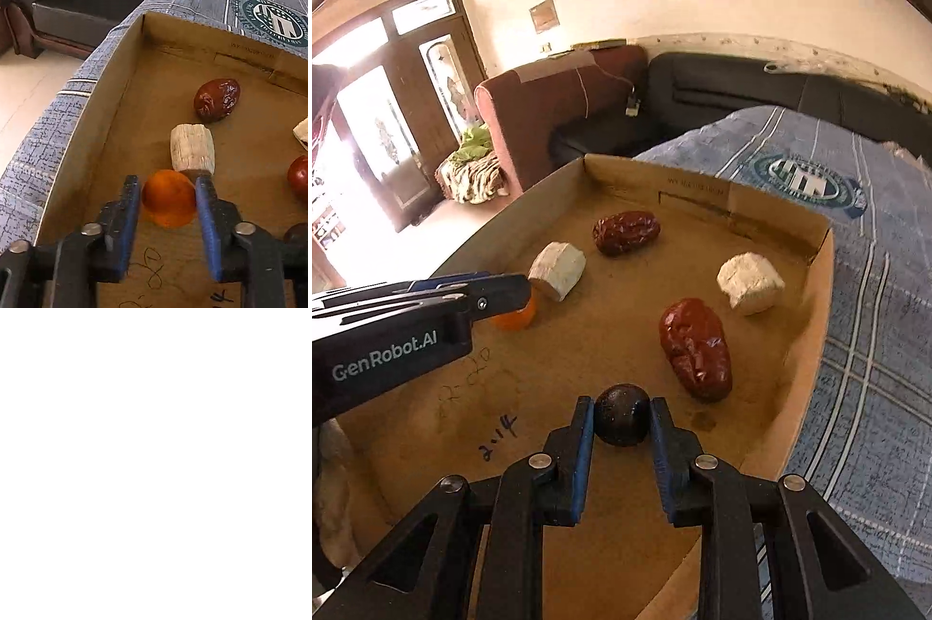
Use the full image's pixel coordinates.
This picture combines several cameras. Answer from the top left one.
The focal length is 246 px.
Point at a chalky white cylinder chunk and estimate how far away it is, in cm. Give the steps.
Location: (192, 148)
Opposite edges: (170, 149), (214, 149)
Size in pixels = 214 − 170 = 44 px
True size ≈ 2.6 cm
Distance from the camera = focal length × true size / size in pixels = 246 × 2.6 / 44 = 14.5 cm
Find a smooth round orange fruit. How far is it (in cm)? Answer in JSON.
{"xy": [169, 203], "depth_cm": 11.6}
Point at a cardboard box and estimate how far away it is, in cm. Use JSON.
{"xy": [74, 153], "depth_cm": 11.9}
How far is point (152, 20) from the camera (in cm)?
19.3
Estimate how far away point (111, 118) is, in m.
0.164
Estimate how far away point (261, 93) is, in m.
0.209
